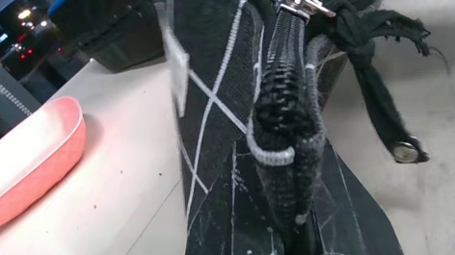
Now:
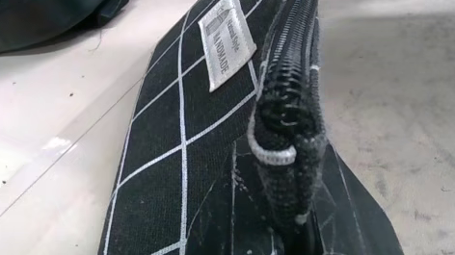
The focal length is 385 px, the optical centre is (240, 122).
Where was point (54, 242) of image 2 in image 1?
hidden
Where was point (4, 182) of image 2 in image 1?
[159, 174]
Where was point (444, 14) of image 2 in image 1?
out of view
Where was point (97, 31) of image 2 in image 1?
hidden
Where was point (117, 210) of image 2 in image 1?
hidden
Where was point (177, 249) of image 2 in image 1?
hidden
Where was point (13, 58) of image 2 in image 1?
[137, 70]
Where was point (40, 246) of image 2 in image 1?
hidden
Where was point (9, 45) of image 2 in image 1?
[134, 60]
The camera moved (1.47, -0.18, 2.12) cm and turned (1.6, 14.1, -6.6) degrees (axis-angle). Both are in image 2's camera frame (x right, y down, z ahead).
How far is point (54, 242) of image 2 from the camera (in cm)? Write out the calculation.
Match in image 1: hidden, so can't triangulate
Depth ≈ 16.8 cm
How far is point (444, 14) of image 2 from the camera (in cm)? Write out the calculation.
Match in image 1: out of view, so can't triangulate
Depth ≈ 21.9 cm
